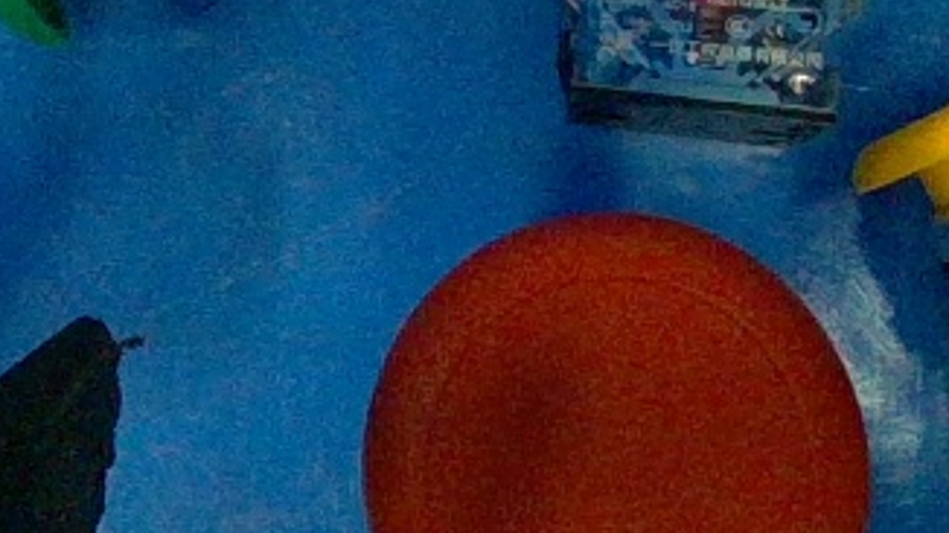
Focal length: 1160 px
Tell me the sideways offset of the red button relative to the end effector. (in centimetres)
0.2 to the right
